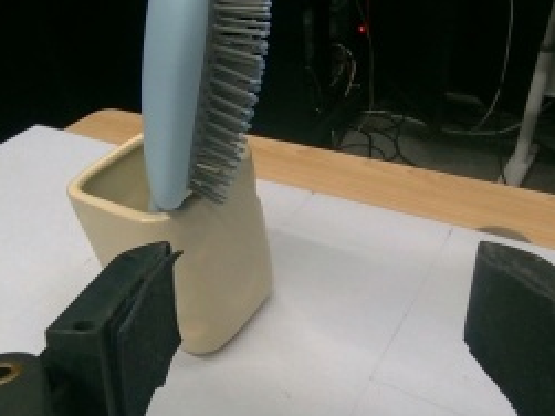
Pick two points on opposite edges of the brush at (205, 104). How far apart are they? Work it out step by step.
True size ≈ 4.2 cm
Edges: (142, 104), (253, 104)
Size in the image = 253 - 142 = 111 px
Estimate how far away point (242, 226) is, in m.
0.260
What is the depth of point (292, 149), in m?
0.512
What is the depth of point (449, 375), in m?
0.263
